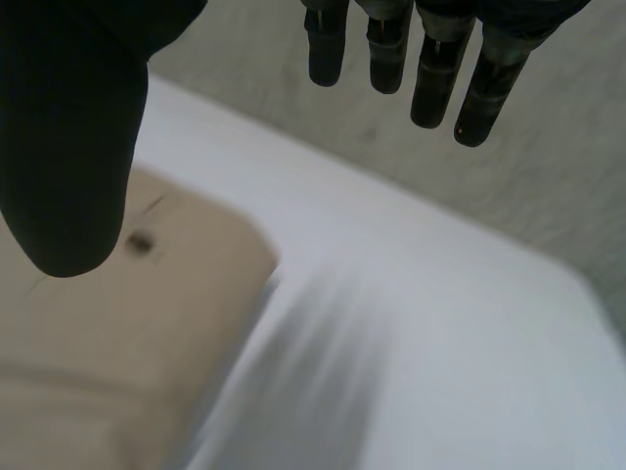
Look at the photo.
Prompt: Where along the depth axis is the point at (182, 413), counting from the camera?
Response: 26 cm

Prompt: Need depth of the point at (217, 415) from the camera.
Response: 27 cm

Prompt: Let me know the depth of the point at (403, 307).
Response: 43 cm

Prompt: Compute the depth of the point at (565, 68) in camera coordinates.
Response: 57 cm

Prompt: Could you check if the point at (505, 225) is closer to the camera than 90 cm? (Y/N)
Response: Y

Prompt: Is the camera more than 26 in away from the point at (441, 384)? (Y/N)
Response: N

